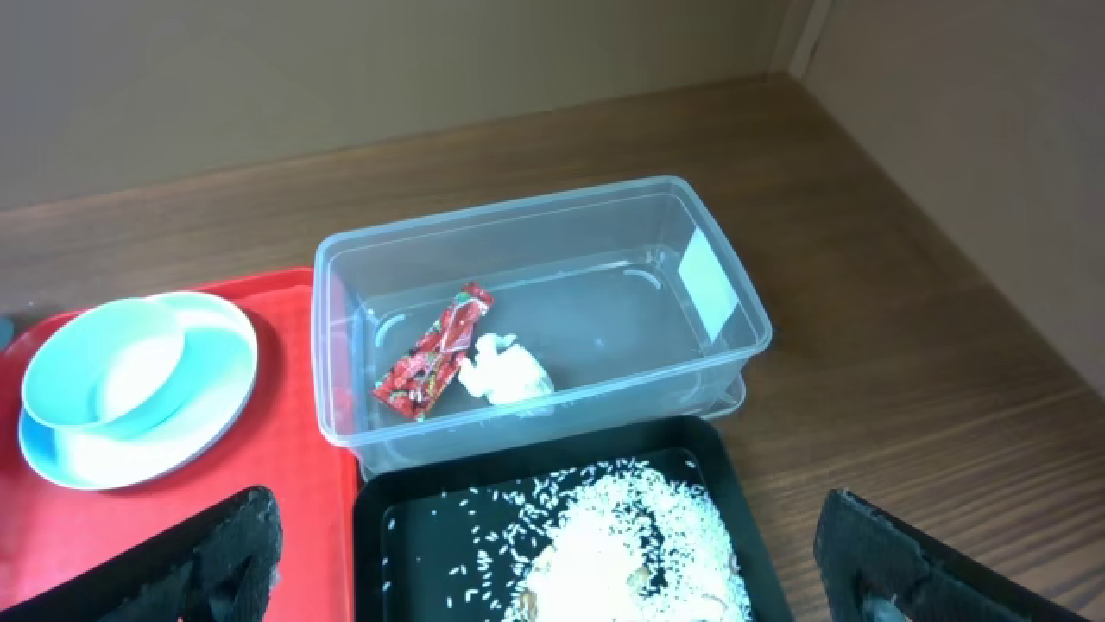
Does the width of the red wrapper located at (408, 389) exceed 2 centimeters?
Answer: yes
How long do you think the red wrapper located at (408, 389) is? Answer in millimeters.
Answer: 129
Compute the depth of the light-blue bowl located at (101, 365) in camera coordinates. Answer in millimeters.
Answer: 484
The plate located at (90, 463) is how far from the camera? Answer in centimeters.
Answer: 43.6
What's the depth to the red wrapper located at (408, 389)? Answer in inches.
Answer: 18.0
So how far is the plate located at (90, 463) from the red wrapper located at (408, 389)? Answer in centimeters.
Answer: 25.3
